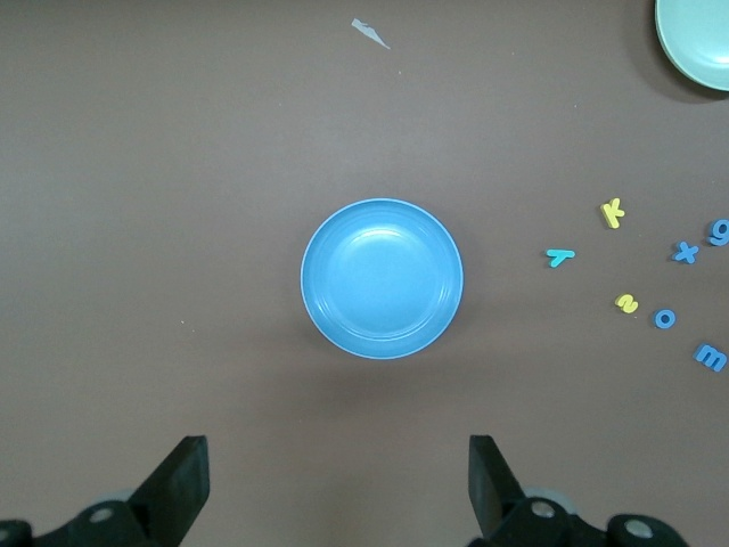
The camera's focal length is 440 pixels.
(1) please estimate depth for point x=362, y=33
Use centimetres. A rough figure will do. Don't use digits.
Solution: fifty-three centimetres
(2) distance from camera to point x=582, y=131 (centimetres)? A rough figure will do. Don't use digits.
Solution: fifty-four centimetres
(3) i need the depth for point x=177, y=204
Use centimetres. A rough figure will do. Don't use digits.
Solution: fifty-six centimetres
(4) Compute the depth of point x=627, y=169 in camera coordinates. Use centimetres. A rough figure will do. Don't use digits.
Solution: fifty-four centimetres
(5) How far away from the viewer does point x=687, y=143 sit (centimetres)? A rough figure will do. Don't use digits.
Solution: fifty-three centimetres
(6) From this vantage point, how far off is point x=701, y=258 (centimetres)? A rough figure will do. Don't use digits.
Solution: fifty-five centimetres
